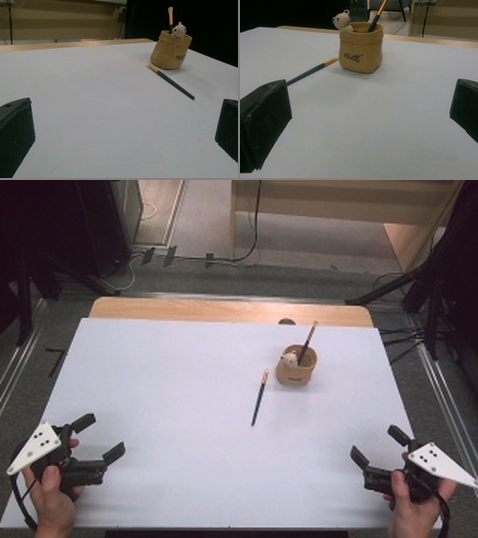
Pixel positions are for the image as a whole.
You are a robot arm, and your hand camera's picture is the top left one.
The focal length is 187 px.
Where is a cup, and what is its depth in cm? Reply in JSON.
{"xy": [171, 50], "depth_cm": 41.9}
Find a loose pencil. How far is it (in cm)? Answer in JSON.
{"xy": [171, 80], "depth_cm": 37.6}
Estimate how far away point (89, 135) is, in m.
0.216
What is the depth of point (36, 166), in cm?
17.2
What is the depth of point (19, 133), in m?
0.080
